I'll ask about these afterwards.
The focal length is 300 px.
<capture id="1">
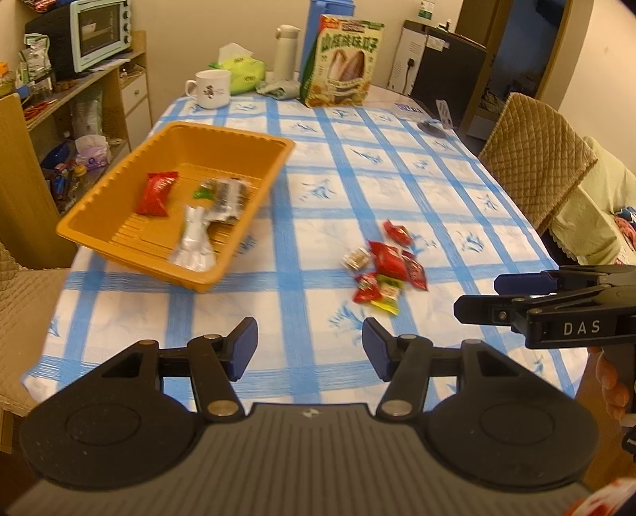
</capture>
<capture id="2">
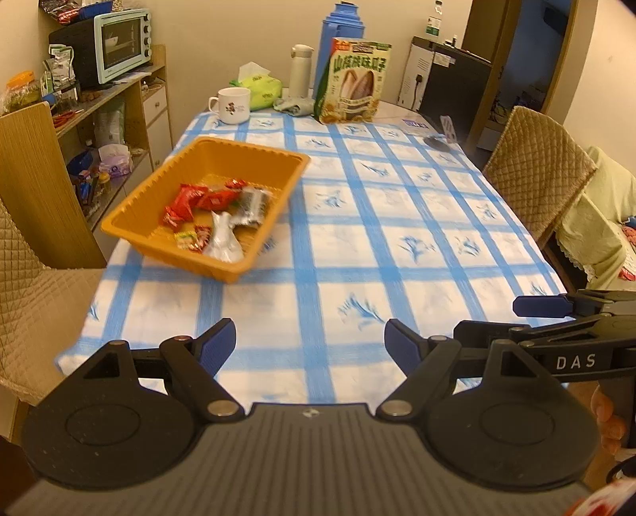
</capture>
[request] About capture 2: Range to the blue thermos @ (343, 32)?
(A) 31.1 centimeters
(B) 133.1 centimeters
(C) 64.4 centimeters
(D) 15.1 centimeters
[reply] (C) 64.4 centimeters
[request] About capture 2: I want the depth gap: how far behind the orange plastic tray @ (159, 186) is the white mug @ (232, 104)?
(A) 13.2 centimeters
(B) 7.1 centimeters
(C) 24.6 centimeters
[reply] (C) 24.6 centimeters
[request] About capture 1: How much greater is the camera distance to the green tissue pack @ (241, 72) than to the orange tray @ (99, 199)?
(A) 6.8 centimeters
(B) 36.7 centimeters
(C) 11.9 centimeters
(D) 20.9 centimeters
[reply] (B) 36.7 centimeters
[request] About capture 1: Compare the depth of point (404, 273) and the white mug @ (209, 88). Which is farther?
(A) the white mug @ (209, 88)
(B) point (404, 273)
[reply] (A) the white mug @ (209, 88)
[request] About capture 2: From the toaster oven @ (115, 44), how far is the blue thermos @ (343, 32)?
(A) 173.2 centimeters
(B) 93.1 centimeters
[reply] (B) 93.1 centimeters
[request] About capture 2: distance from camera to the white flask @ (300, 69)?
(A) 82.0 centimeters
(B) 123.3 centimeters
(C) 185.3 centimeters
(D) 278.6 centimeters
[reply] (A) 82.0 centimeters
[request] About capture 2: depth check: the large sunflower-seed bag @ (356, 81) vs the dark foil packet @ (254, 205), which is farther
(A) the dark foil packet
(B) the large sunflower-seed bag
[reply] (B) the large sunflower-seed bag
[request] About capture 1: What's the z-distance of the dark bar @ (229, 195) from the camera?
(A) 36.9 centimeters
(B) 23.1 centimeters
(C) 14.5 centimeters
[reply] (A) 36.9 centimeters
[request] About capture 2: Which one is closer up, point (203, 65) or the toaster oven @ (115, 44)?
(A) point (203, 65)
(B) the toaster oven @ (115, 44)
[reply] (B) the toaster oven @ (115, 44)
